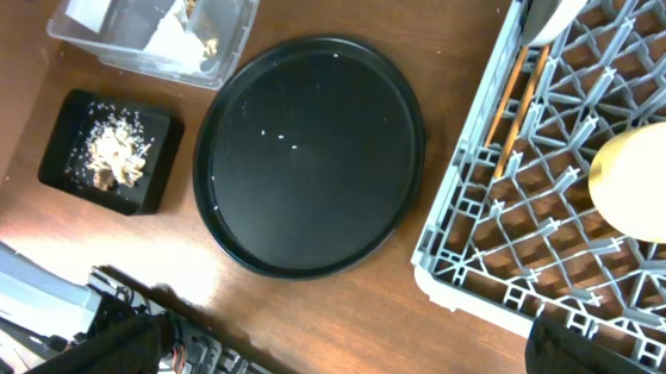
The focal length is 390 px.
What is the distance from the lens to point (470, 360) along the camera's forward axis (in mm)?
441

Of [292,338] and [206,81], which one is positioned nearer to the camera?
[292,338]

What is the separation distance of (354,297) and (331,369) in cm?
9.7

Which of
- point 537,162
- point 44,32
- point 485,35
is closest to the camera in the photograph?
point 537,162

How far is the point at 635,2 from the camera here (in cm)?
44.0

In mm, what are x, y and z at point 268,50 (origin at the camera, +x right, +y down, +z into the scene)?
(-101, -214, 612)

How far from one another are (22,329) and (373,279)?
15.56 inches

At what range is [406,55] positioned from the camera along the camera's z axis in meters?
0.548

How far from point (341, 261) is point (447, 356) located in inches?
6.81

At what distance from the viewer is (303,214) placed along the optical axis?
550 millimetres

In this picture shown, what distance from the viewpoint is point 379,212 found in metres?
0.512

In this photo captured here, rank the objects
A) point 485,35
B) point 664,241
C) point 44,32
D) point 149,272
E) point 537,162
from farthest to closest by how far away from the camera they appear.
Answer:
point 44,32
point 149,272
point 485,35
point 537,162
point 664,241

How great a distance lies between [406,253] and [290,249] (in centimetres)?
16.4

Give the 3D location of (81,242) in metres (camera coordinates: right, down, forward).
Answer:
(-0.452, 0.100, 0.697)

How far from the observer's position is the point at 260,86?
62.1 cm

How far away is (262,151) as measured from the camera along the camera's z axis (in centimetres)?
59.6

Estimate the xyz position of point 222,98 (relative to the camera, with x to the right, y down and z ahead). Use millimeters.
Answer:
(-178, -143, 628)

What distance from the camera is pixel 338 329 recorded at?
19.78 inches

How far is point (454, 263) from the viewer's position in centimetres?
45.5

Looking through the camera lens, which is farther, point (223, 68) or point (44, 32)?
point (44, 32)

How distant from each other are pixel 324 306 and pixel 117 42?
2.156 ft

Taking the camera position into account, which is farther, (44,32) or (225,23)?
(44,32)

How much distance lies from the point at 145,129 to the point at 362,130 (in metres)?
0.402
